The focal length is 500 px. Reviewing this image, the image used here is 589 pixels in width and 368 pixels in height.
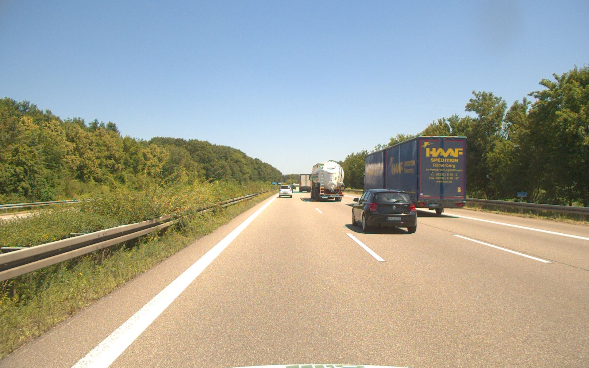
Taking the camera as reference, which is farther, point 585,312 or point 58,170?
point 58,170

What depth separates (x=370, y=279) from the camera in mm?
8184

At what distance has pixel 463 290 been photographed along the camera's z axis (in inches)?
290

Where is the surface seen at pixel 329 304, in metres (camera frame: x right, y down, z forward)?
(0.40, 1.54, 6.48)

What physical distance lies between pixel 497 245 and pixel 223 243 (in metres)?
7.22

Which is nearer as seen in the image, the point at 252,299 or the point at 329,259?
the point at 252,299

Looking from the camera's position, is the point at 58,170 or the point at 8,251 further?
the point at 58,170

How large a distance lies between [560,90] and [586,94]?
171 cm

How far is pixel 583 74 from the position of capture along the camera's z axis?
1296 inches

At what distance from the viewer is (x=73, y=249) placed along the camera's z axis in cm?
738

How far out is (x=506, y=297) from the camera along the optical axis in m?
6.90

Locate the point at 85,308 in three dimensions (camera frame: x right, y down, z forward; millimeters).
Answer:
(-2634, 1494, 6112)

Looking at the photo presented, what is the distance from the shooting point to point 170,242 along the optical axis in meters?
11.7

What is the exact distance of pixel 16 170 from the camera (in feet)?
153

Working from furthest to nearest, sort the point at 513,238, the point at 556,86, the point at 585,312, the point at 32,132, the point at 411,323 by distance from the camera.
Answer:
the point at 32,132
the point at 556,86
the point at 513,238
the point at 585,312
the point at 411,323

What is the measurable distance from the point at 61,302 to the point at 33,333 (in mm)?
1075

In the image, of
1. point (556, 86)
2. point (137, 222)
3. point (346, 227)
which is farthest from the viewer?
point (556, 86)

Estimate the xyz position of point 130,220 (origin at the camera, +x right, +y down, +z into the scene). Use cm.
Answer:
(-351, 78, 1031)

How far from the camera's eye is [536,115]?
106 feet

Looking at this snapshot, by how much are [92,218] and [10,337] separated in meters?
4.54

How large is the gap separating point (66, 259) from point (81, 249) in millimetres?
439

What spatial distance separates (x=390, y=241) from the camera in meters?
13.9

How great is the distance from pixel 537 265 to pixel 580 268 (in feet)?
2.50
